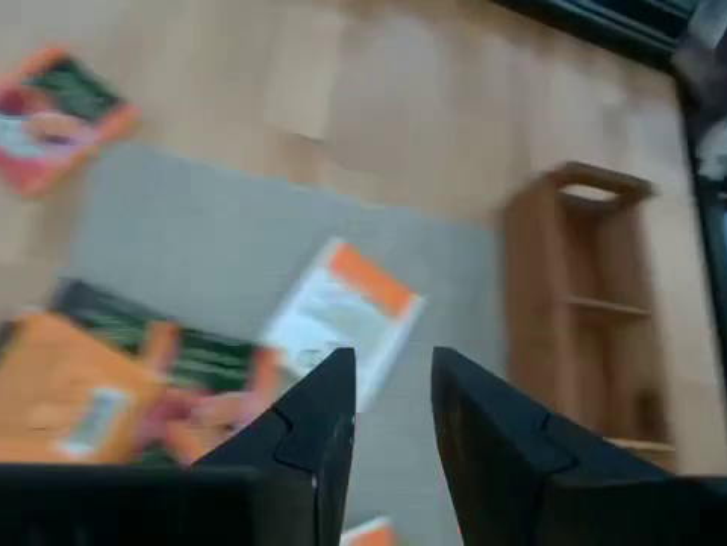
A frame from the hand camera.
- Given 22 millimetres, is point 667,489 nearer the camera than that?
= no
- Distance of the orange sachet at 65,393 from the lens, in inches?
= 8.3
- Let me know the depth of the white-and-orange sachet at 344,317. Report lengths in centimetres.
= 27.9
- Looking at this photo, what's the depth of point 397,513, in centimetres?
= 25.8
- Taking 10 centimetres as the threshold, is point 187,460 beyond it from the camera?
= yes
